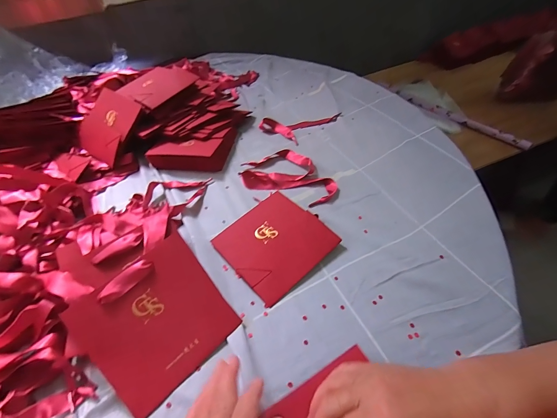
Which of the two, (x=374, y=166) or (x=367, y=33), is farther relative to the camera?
(x=367, y=33)

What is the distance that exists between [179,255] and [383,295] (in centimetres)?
26.4

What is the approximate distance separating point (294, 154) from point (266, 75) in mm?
438

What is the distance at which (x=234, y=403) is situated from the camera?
0.232 meters

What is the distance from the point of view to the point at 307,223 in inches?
16.60

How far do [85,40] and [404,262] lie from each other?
4.009 ft

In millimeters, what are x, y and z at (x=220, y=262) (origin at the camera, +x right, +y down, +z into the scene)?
(-84, 77, 406)

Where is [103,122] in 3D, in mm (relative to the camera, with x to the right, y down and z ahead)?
(-370, -184, 600)

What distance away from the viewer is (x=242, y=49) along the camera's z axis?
1.525 metres

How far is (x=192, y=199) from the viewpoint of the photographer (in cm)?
49.5

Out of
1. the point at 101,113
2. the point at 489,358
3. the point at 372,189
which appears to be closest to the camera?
the point at 489,358

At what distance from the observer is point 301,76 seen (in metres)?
0.846

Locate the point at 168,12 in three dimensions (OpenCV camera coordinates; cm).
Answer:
(-49.9, -89.2, 128.6)

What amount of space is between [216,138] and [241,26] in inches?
47.16

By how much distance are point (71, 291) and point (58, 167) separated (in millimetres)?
387

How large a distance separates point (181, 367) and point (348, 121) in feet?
1.857

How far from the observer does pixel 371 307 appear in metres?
0.347

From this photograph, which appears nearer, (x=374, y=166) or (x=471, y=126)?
(x=374, y=166)

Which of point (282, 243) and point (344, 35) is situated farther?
point (344, 35)

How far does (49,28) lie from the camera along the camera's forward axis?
899 millimetres

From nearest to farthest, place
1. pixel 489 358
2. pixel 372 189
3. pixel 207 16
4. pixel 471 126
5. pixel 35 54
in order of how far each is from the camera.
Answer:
pixel 489 358 → pixel 372 189 → pixel 35 54 → pixel 471 126 → pixel 207 16

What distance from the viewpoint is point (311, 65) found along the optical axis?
0.912 m

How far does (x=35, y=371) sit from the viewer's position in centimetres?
31.6
